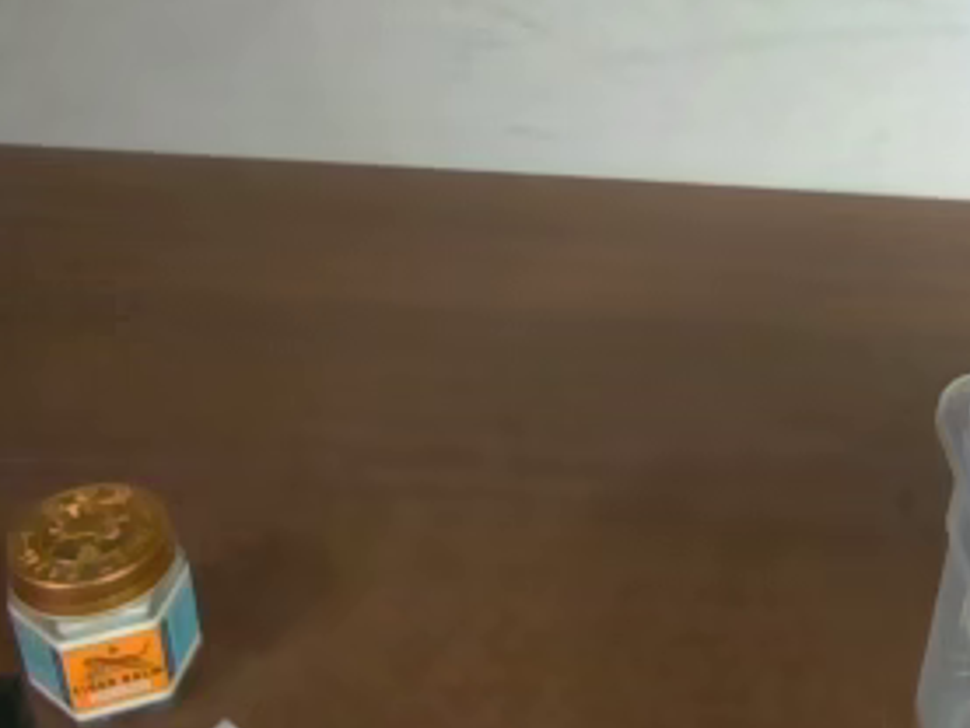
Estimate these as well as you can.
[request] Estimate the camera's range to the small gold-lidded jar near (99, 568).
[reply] approximately 0.272 meters
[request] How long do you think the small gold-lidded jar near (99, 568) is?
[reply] approximately 0.058 meters
